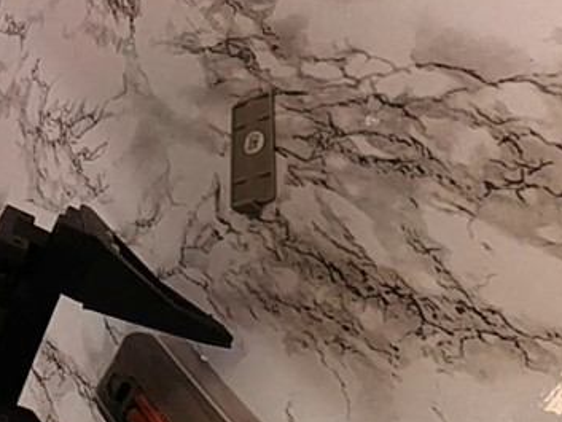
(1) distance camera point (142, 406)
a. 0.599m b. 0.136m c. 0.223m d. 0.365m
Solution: c.
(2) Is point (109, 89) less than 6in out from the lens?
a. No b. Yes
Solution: a.
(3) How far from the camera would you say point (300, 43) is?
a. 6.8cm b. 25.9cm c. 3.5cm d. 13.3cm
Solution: b.
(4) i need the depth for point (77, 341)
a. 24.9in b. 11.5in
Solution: b.
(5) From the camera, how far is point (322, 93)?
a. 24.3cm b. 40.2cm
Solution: a.
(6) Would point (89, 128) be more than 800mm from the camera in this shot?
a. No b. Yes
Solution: a.
